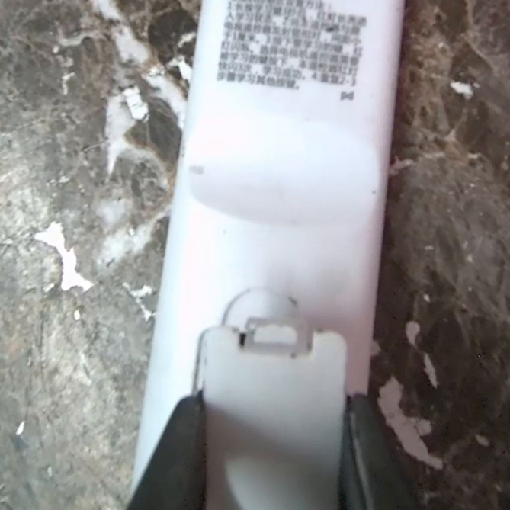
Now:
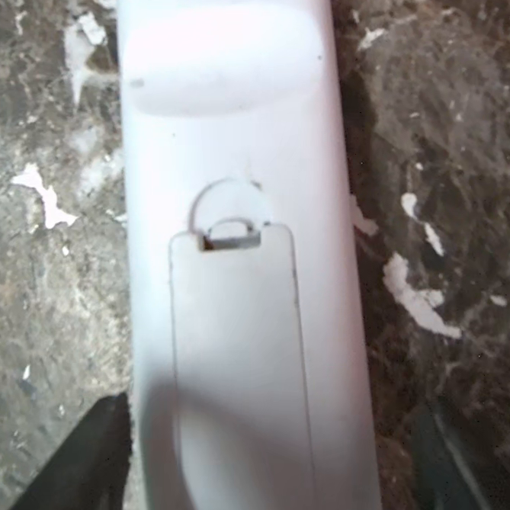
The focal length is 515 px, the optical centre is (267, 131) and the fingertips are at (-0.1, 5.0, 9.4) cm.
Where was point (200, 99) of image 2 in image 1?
[254, 203]
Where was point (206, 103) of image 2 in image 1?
[260, 209]
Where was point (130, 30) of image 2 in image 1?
[200, 118]
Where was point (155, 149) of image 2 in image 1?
[203, 241]
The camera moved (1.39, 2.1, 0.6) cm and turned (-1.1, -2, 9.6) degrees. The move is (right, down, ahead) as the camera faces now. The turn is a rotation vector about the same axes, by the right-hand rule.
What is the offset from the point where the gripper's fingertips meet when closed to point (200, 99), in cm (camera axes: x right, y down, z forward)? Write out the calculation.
Same point in image 1: (254, 203)
Lens distortion: small
With the camera's turn undone = (254, 203) rotated by (1.1, 2, -9.6) degrees = (283, 193)
Parallax in y = 193 - 99 = 94 px
Pixels from centre = 193 - 131 = 62 px
Depth = (focal length × move down - pixels from centre × move ahead) / parallax = (515 × 2.1 - 62 × 0.6) / 94 = (1081.5 - 37.2) / 94 = 1044.3 / 94 = 11.1 cm
Right of the camera = (x - centre x) × depth / focal length = (200 - 267) × 11.1 / 515 = -1.4 cm
Down from the camera = (y - centre y) × depth / focal length = (99 - 131) × 11.1 / 515 = -0.7 cm
Offset = (right, down, depth) - fingertips = (-1.4, -0.7, 11.1) - (-0.1, 5.0, 9.4) = (-1.3, -5.7, 1.7) cm
If I closed now, would that point be between the fingertips? no
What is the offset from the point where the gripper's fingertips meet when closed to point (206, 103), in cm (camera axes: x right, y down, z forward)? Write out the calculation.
Same point in image 1: (260, 209)
Lens distortion: small
With the camera's turn undone = (260, 209) rotated by (1.1, 2, -9.6) degrees = (290, 198)
Parallax in y = 198 - 103 = 95 px
Pixels from centre = 198 - 131 = 67 px
Depth = (focal length × move down - pixels from centre × move ahead) / parallax = (515 × 2.1 - 67 × 0.6) / 95 = (1081.5 - 40.2) / 95 = 1041.3 / 95 = 11.0 cm
Right of the camera = (x - centre x) × depth / focal length = (206 - 267) × 11.0 / 515 = -1.3 cm
Down from the camera = (y - centre y) × depth / focal length = (103 - 131) × 11.0 / 515 = -0.6 cm
Offset = (right, down, depth) - fingertips = (-1.3, -0.6, 11.0) - (-0.1, 5.0, 9.4) = (-1.2, -5.6, 1.6) cm
If I closed now, would that point be between the fingertips? no
